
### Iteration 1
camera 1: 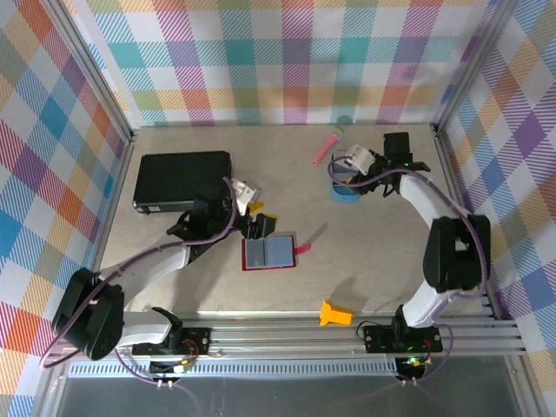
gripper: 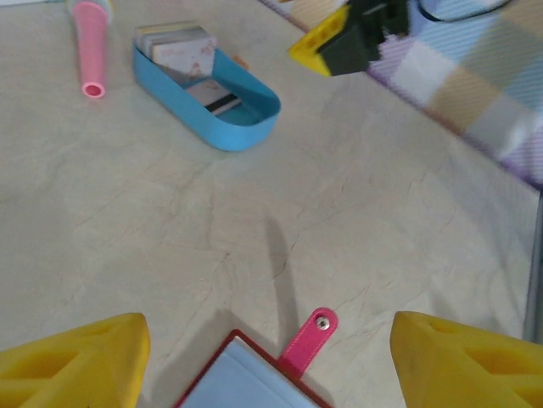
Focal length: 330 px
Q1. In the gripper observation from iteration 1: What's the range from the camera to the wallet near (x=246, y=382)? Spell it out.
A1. Twenty-three centimetres.


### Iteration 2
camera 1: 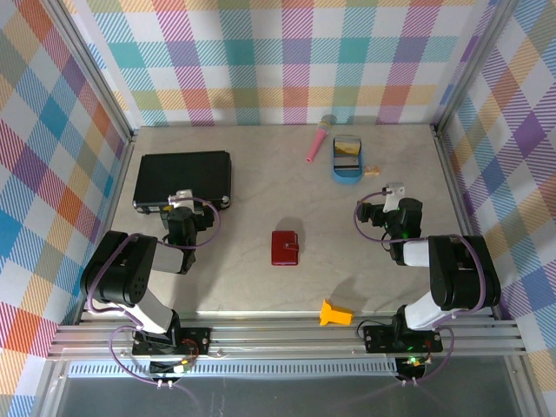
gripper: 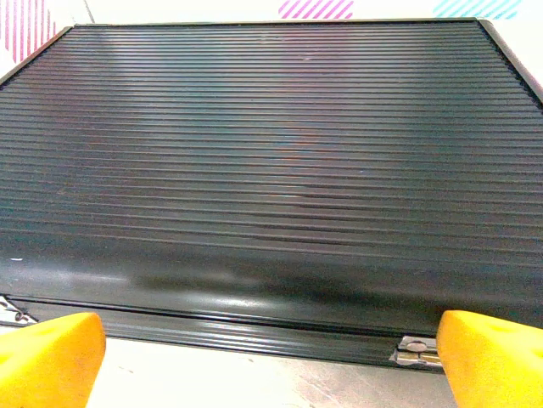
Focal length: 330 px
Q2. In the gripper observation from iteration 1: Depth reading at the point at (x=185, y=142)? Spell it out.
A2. Thirty-seven centimetres.

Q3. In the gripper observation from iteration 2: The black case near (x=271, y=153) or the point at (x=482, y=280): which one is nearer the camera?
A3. The point at (x=482, y=280).

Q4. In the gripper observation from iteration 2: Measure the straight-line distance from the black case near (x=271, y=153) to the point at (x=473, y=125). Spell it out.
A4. Nine centimetres.

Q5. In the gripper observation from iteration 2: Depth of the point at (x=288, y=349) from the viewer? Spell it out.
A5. Thirteen centimetres.

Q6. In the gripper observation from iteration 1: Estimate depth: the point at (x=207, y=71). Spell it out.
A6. Forty-four centimetres.

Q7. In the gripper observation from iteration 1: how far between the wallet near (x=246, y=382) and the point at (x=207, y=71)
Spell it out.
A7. Thirty-seven centimetres.

